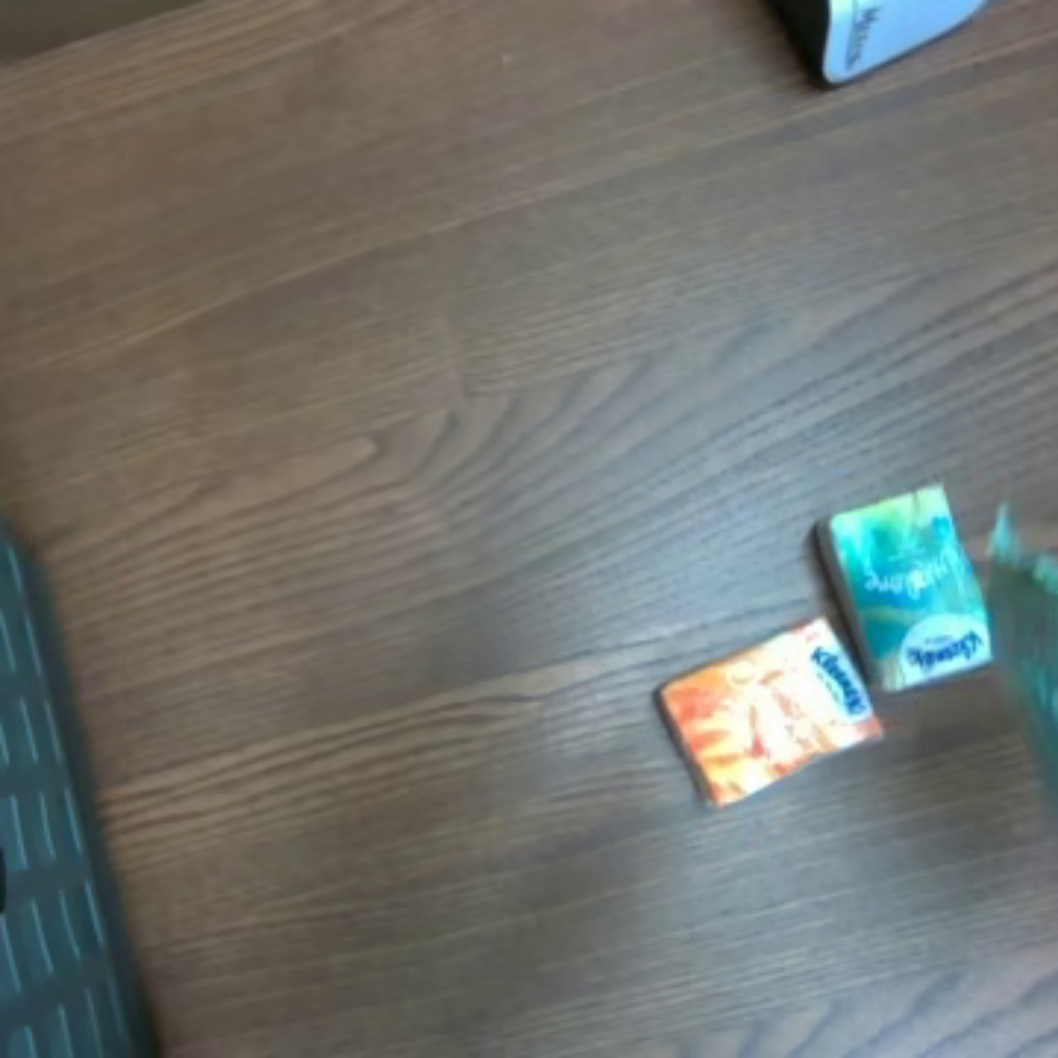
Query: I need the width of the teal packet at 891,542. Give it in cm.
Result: 5.1 cm
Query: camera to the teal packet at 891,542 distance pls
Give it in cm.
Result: 38.2 cm
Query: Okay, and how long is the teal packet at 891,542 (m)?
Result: 0.073 m
